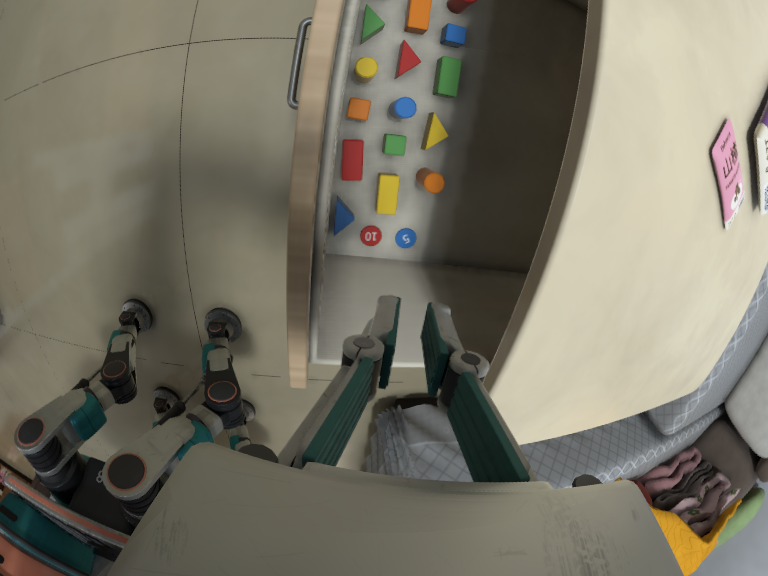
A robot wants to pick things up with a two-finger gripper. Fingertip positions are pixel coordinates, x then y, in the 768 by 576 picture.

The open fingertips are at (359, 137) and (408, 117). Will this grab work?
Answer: No

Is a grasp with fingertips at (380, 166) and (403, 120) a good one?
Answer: No

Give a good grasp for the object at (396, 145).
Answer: [[375, 143], [410, 145]]

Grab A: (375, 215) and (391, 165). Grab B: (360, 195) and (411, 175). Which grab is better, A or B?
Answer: A

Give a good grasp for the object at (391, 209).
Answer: [[368, 190], [402, 192]]

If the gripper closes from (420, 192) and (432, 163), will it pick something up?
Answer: Yes

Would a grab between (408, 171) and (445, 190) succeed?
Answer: Yes

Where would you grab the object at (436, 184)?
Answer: [[419, 193], [437, 165]]

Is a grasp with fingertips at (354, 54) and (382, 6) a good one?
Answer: No

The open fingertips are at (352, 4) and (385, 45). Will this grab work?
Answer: Yes

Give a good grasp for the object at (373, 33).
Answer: [[355, 26], [389, 32]]

